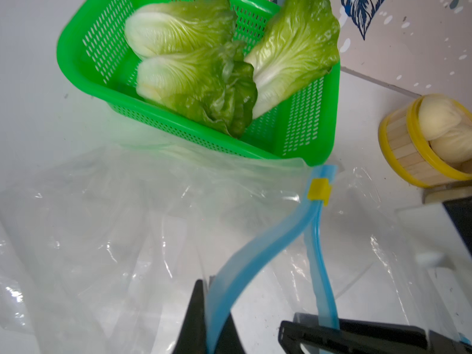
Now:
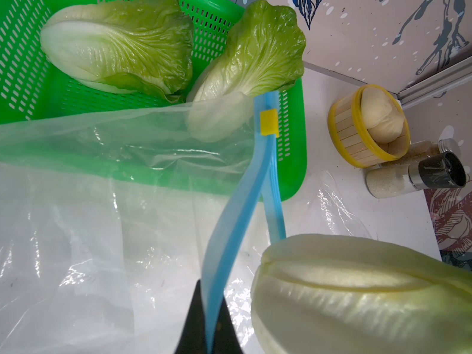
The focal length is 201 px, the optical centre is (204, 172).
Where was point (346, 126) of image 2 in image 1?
[399, 134]
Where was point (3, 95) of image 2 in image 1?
[93, 59]
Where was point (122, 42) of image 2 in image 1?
[179, 28]
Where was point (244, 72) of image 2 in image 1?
[276, 55]
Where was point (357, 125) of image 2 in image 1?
[412, 133]
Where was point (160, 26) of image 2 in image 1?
[210, 18]
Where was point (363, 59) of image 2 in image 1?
[434, 74]
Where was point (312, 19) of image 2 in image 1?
[367, 28]
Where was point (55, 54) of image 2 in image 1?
[131, 37]
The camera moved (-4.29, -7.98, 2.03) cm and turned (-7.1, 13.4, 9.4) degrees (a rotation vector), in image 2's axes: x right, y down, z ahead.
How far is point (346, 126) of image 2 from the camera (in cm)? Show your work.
In image 1: (399, 134)
Lens distortion: small
With the camera's turn undone = (399, 134) rotated by (7.1, -13.4, -9.4) degrees = (320, 92)
Shift in y = 92 - 126 = -34 px
Pixels from centre = 92 - 172 = -80 px
Depth = (focal length * move down - pixels from centre * move ahead) / shift = (201 * (-7.98) - (-80) * 2.03) / (-34) = (-1603.98 - (-162.4)) / (-34) = -1441.58 / (-34) = 42.4 cm
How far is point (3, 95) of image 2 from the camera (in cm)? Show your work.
In image 1: (93, 59)
Lens distortion: small, but non-square pixels can throw off triangulation
Depth ~ 20.4 cm
